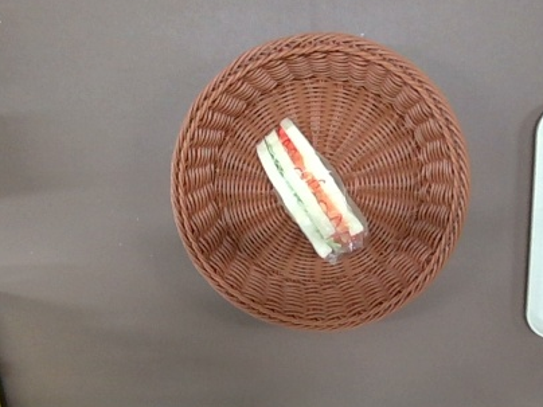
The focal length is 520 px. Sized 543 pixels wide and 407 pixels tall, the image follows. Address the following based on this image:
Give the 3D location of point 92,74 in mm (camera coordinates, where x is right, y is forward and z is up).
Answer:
(-184, 566, 132)

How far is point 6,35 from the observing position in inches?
22.30

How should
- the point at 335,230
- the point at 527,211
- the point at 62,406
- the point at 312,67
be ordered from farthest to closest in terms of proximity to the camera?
the point at 62,406 > the point at 527,211 > the point at 312,67 > the point at 335,230

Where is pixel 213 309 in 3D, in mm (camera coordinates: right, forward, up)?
(-67, 600, -124)

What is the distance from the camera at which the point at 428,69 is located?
538 mm

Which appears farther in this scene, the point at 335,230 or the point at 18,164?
the point at 18,164

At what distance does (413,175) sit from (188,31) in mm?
272

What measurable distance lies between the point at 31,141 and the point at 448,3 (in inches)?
17.94

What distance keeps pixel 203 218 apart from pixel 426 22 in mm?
299

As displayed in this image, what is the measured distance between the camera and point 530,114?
537mm

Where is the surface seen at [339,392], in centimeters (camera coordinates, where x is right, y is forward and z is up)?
(8.2, 60.7, -22.9)

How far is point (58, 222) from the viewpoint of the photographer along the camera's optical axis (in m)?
0.597

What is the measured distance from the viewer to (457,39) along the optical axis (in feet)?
1.743

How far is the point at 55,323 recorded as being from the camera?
61.8cm

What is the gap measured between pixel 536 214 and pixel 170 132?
40.5 cm

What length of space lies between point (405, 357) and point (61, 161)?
0.446 meters

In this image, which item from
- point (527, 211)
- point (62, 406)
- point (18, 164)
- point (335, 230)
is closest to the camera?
point (335, 230)

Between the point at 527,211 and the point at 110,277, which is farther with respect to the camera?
the point at 110,277

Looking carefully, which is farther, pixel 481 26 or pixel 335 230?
pixel 481 26

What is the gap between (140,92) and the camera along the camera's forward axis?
1.854ft

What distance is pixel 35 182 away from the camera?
590 millimetres

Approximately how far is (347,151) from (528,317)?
28.3 cm

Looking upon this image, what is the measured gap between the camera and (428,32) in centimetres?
53.3
